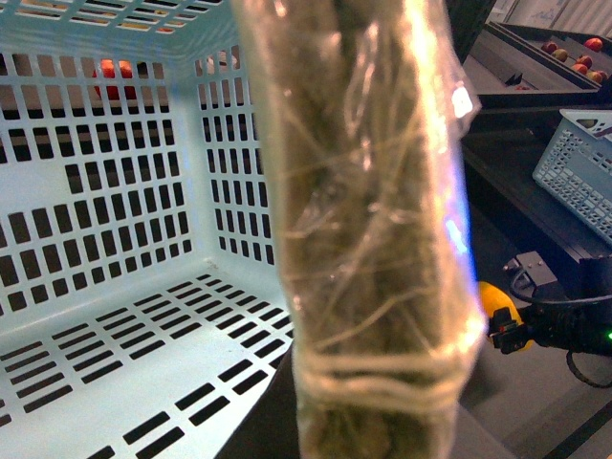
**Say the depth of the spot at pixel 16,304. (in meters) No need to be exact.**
Its depth is about 0.29 m.

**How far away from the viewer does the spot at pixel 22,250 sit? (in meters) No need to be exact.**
Estimated at 0.27 m.

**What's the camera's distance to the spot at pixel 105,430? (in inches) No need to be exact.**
Roughly 8 in from the viewpoint.

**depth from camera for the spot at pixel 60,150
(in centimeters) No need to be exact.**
27 cm or so.

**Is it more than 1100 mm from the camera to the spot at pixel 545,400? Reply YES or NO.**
NO.

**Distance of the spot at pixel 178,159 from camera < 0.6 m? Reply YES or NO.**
YES.

